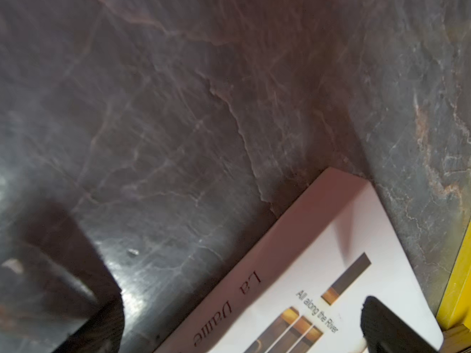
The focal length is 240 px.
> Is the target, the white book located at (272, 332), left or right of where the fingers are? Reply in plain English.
With respect to the fingers, the white book located at (272, 332) is located on the right.
